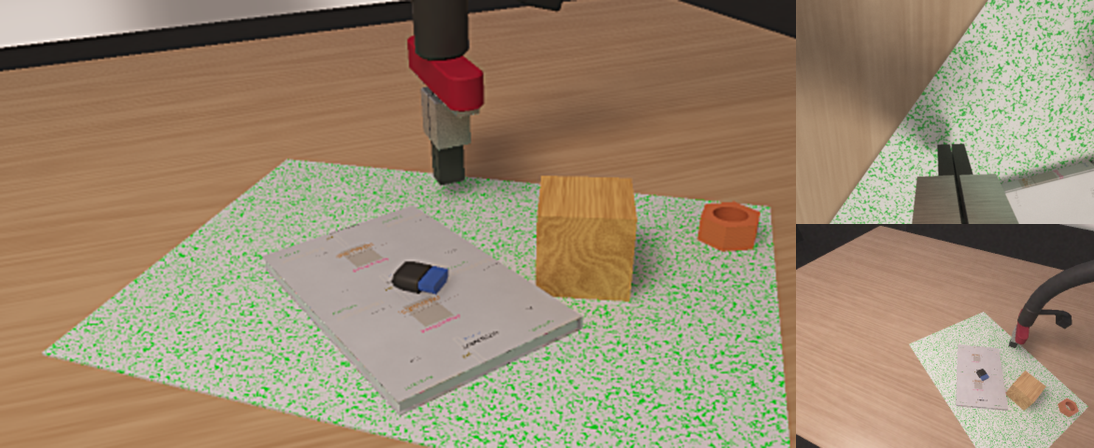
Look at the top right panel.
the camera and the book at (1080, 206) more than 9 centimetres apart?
yes
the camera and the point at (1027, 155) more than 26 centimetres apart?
no
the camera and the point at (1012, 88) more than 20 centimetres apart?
no
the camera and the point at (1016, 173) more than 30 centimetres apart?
no
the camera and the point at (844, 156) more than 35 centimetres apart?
no
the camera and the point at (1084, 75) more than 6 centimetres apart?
yes
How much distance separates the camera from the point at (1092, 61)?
15.1 centimetres, roughly.
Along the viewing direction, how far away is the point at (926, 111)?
Roughly 16.0 centimetres.
